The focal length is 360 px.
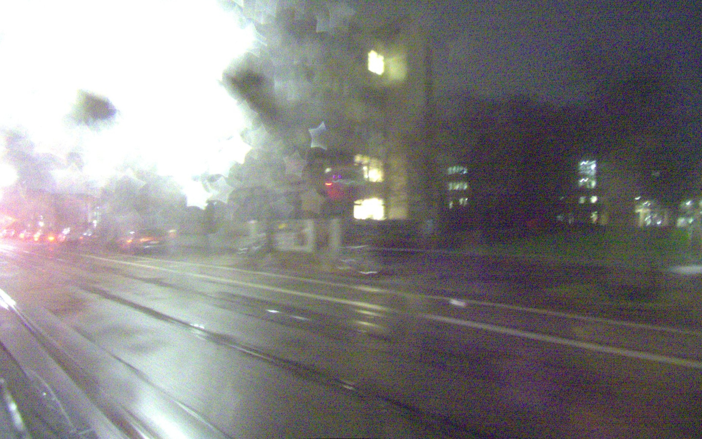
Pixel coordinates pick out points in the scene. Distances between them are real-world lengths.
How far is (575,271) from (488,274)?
116 inches

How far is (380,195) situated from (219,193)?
34776 millimetres

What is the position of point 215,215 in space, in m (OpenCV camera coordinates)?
(-15.66, -0.32, 43.88)

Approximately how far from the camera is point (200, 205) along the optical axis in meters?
45.6

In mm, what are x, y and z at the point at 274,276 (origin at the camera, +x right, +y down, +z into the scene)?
(-2204, 1745, 11280)

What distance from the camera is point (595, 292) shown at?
7.48 metres

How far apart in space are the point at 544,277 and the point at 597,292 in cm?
203

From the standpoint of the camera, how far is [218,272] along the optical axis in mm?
12378

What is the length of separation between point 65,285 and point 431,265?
36.4 ft

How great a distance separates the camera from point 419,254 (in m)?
16.5

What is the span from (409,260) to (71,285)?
11.0 metres

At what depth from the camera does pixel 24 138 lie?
37.0 meters

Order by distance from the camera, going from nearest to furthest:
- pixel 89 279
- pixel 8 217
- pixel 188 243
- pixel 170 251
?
pixel 89 279, pixel 170 251, pixel 188 243, pixel 8 217

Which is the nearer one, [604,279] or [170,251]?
[604,279]

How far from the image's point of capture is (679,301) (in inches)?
250

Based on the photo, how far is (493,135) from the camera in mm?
15620

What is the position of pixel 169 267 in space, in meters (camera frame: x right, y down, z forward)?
(-6.88, 1.87, 14.22)

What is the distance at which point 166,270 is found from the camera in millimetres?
13178

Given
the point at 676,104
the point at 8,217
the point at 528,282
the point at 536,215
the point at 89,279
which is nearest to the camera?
the point at 676,104

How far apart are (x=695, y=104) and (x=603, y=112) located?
1.31 metres

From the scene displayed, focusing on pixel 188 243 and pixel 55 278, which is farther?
pixel 188 243

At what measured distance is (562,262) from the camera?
462 inches

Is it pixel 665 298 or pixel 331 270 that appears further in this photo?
pixel 331 270
